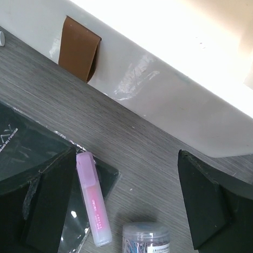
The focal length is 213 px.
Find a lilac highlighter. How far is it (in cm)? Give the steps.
Position in the image: (92, 200)
Edge pixels: (82, 152), (104, 244)
Size in pixels = √((104 − 82)² + (244 − 152)²) = 95 px
Physical size ≈ 11.7 cm
Depth = focal length × physical size / size in pixels = 213 × 11.7 / 95 = 26.2 cm
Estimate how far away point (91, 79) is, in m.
0.152
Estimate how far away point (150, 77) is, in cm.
11.3
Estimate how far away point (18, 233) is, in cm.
7.4
